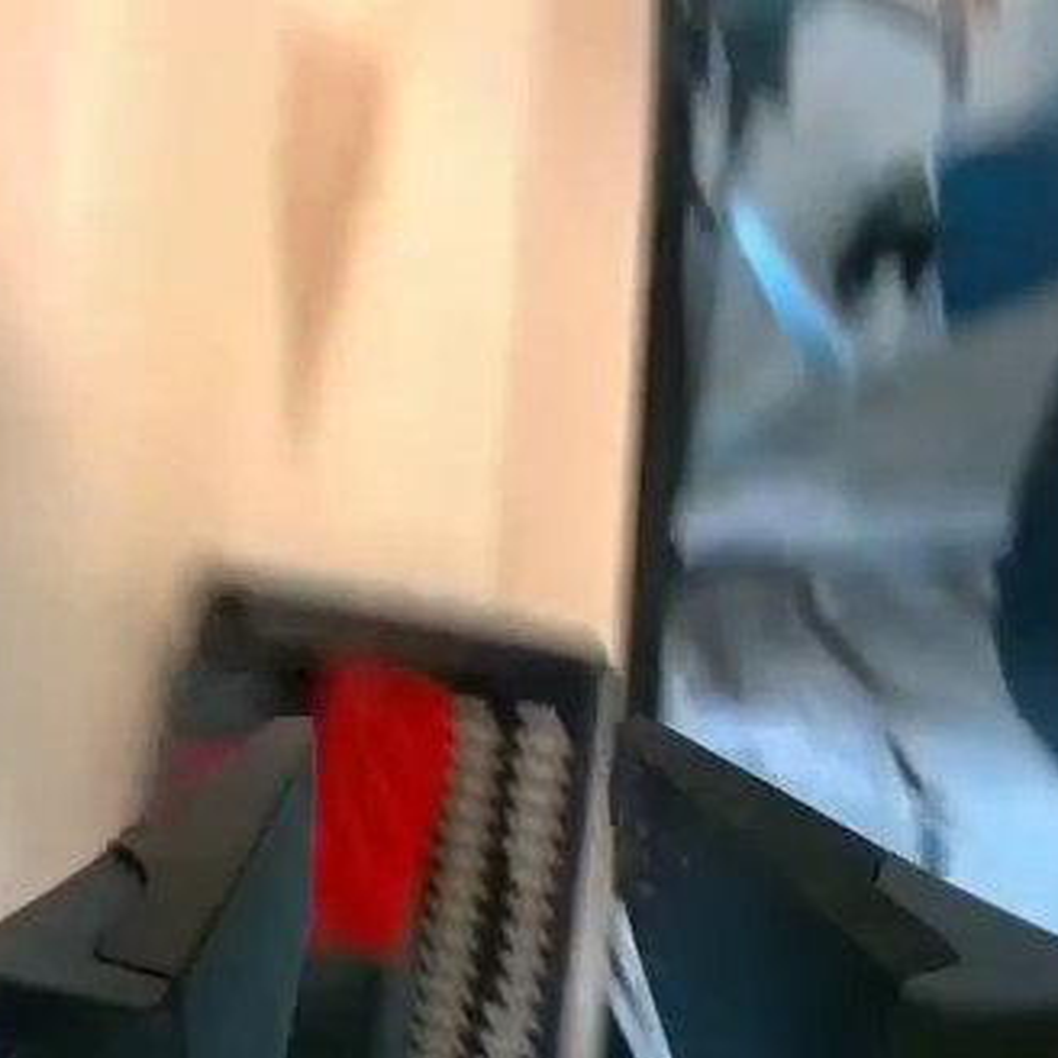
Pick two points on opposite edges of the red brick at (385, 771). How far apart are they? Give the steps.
Actual span ≈ 7.5 cm
Edges: (385, 662), (385, 959)
Span in pixels = 959 − 662 = 297 px
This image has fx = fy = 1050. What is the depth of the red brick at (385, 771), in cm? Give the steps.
Depth = focal length × actual span ÷ span in pixels = 1050 × 7.5 ÷ 297 = 26.5 cm
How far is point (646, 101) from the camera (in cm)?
34.9
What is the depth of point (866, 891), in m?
0.069
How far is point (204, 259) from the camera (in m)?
0.269
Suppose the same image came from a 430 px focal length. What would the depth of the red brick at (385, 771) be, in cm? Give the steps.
Depth = focal length × actual span ÷ span in pixels = 430 × 7.5 ÷ 297 = 10.9 cm
